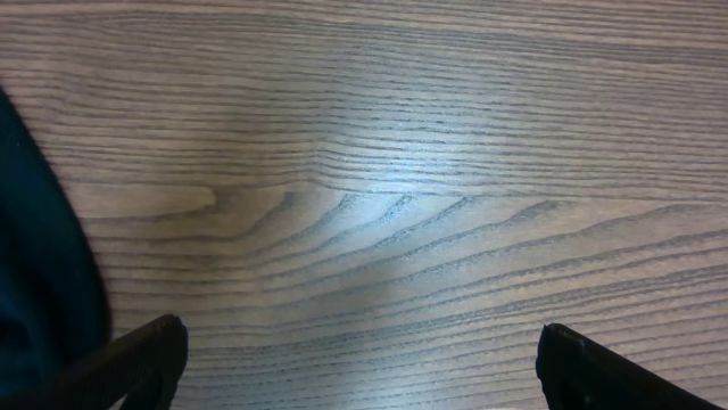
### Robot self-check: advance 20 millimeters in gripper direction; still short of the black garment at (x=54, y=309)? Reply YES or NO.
YES.

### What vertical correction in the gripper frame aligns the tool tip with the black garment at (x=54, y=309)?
Down by 39 millimeters.

